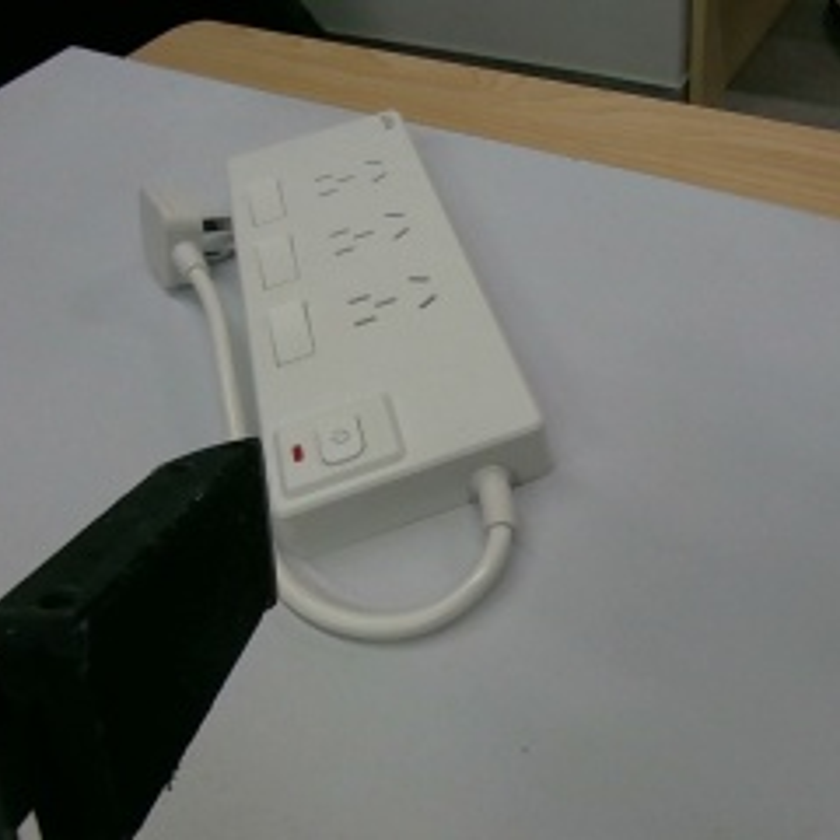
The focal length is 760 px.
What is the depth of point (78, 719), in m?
0.062
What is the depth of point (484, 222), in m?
0.339
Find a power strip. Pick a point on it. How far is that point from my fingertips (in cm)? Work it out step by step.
Where the fingertips would meet: pixel (583, 463), depth ≈ 11.2 cm
Power strip: pixel (397, 407), depth ≈ 24.2 cm
Forward = object depth - fingertip depth = 24.2 - 11.2 = 13.0 cm
Right of the fingertips ≈ -4.9 cm
Down from the fingertips ≈ -1.0 cm
Distance = sqrt(forward^2 + right^2 + down^2) = sqrt(13.0^2 + (-4.9)^2 + (-1.0)^2) = 13.9 cm
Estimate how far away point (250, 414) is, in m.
0.280
